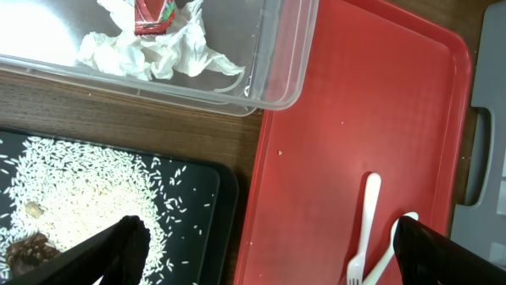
Input: Tell me how far into the scene the red wrapper at (157, 19) sits, measured from the camera.
Output: 0.208 metres
Input: The red tray at (374, 120) is how far from the camera?
Output: 0.353 metres
Input: Relative to my gripper, is the red wrapper at (157, 19) on the left or the right?
Output: left
Input: how much to move the arm left or right and up or down so it lines up with the black tray at (195, 249)
Output: 0.077 metres left, 0.156 metres down
Input: My camera shows the red wrapper at (157, 19); should I move up or down in this frame to point straight at it?
Output: up
Input: left or right of the jaws: the red tray at (374, 120)
Output: right
Input: How much more forward travel do the fingers need to be level with the black tray at (195, 249)?
Output: 0.127 metres
